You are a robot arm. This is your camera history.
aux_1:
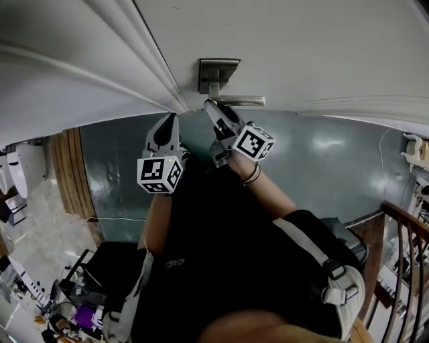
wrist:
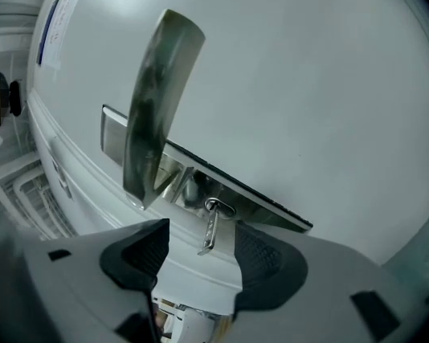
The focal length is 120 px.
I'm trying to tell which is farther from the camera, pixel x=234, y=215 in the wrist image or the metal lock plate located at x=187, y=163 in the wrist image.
Pixel x=234, y=215 in the wrist image.
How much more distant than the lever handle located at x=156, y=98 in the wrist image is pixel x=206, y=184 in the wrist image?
About 81 mm.
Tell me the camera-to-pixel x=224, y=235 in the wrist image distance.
Somewhere near 177 mm.
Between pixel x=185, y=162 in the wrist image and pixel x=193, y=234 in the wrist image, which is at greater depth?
Pixel x=193, y=234 in the wrist image lies farther out.
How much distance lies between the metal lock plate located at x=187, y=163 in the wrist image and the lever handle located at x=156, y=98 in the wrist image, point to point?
approx 79 mm
